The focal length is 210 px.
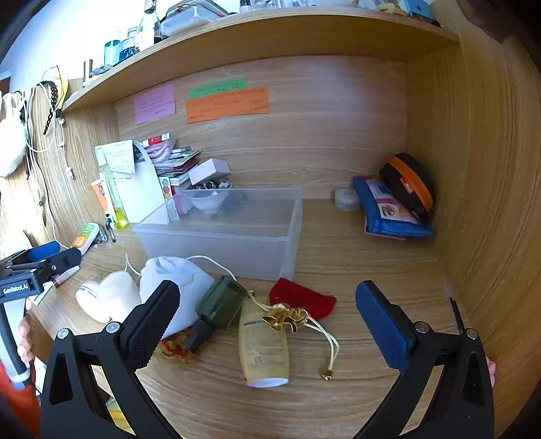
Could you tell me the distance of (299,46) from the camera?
27.4 centimetres

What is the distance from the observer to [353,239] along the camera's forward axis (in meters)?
0.343

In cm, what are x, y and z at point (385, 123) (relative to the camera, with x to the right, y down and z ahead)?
(25.9, -22.4, 36.7)

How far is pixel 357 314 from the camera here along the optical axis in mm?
214

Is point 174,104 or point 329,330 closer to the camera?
point 329,330

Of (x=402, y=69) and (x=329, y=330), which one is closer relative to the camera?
(x=329, y=330)

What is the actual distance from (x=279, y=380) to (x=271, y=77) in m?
0.500

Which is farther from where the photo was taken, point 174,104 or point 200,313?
point 174,104

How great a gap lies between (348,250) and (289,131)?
28.0 centimetres

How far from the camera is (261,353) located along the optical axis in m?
0.162

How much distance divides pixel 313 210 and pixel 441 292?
0.308 meters

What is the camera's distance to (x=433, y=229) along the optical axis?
275 millimetres

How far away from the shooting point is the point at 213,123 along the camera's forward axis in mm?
442

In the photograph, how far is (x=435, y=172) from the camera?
10.59 inches

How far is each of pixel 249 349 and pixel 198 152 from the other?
0.443m

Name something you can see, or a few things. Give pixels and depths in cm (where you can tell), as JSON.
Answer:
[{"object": "pale yellow lotion bottle", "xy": [265, 351], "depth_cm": 16.4}, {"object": "red velvet pouch", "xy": [304, 299], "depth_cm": 22.5}, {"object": "dark green glass bottle", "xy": [221, 302]}, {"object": "translucent plastic storage box", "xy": [233, 241], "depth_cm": 24.9}, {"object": "small white bowl", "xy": [206, 200], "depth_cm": 42.7}]

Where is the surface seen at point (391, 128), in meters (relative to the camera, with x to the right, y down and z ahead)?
(0.276, -0.214, 0.369)

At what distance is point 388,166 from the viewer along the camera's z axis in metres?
0.350
